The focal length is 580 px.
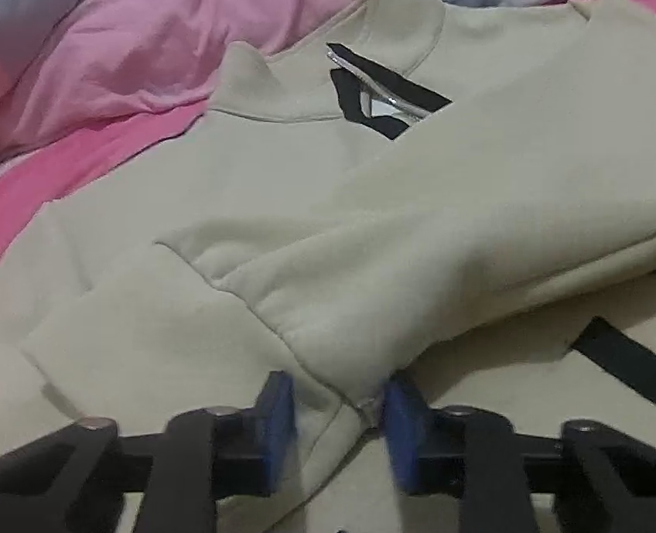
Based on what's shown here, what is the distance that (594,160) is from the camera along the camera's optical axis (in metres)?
0.23

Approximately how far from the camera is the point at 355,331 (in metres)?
0.15

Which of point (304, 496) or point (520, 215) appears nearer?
point (304, 496)

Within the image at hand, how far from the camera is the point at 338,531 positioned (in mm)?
134

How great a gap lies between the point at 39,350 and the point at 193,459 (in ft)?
0.32

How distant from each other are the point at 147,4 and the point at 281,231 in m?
0.33

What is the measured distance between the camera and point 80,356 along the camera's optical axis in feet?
0.52

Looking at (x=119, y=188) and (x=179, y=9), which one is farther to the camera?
(x=179, y=9)

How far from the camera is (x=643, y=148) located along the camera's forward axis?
22.8 centimetres

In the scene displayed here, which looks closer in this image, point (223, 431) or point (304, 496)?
point (223, 431)

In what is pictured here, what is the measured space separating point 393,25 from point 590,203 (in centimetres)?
26.8

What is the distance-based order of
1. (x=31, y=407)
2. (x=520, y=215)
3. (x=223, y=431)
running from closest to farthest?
(x=223, y=431) → (x=520, y=215) → (x=31, y=407)

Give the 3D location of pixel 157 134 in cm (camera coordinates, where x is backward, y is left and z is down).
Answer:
(-38.1, 11.8, -9.1)

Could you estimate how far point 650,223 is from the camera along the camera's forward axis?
0.550ft

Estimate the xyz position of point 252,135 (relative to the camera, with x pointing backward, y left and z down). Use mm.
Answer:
(-319, 43, -74)

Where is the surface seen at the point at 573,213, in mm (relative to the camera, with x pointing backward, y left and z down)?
(-163, -74, -16)

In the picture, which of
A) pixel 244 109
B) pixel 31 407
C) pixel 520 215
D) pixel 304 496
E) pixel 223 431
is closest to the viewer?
pixel 223 431

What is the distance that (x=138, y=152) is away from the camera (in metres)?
0.34

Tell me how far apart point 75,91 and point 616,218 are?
1.333 feet

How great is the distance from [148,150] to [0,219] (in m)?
0.11

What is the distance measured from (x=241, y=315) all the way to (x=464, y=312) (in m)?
0.06

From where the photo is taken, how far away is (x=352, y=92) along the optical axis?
34.6 centimetres

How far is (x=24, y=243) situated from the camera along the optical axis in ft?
0.85
